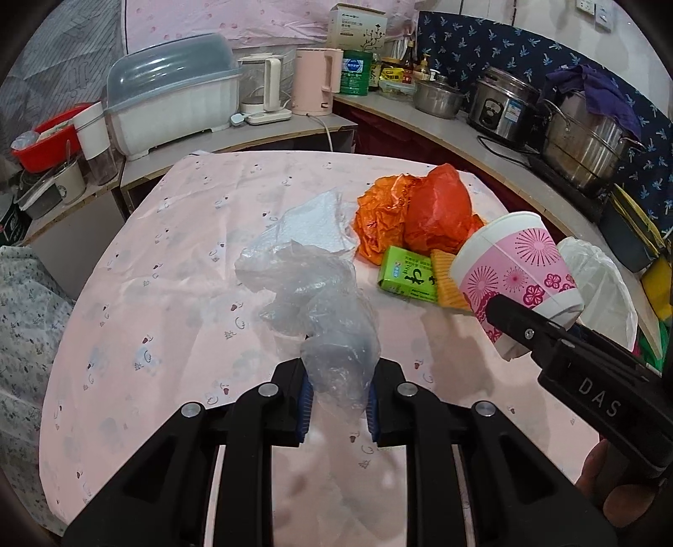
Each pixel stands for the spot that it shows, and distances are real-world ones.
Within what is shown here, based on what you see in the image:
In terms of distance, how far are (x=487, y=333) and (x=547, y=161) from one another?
0.73 metres

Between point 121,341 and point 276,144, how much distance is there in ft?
1.96

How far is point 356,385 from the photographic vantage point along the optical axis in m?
0.08

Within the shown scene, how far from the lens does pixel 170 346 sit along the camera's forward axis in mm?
200

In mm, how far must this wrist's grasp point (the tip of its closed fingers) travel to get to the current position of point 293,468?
116

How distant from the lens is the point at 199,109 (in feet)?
1.69

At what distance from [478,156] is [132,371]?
0.74m

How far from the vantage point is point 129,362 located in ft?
0.59

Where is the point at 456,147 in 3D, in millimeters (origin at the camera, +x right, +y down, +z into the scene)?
(294, -309, 534)

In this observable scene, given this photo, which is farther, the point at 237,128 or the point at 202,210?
the point at 237,128

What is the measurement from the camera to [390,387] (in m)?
0.08

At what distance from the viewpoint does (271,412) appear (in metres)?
0.07

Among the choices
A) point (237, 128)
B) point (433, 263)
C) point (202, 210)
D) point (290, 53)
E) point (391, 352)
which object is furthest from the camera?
point (290, 53)

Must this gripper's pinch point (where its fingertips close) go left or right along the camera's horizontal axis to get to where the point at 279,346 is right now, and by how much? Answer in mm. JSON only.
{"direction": "left", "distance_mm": 50}

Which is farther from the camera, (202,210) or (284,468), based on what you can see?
(202,210)

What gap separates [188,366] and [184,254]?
5.72 inches

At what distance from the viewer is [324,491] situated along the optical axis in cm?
13.8

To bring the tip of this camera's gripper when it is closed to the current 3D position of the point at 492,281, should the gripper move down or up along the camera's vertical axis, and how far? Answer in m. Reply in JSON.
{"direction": "up", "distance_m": 0.029}

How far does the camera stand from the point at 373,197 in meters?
0.28

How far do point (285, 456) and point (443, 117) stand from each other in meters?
0.99

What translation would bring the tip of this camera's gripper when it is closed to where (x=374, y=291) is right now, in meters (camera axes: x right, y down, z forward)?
(0.038, -0.015, 0.133)

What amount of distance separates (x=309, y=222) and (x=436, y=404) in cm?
22.8

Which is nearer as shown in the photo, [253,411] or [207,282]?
[253,411]

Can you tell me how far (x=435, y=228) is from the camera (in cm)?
22.8

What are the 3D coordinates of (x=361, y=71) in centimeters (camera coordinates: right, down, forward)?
(8.7, -71.7, 71.4)

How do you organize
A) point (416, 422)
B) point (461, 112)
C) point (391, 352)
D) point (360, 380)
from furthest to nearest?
point (461, 112)
point (391, 352)
point (360, 380)
point (416, 422)

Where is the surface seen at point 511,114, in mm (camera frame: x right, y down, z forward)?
(570, -518, 581)
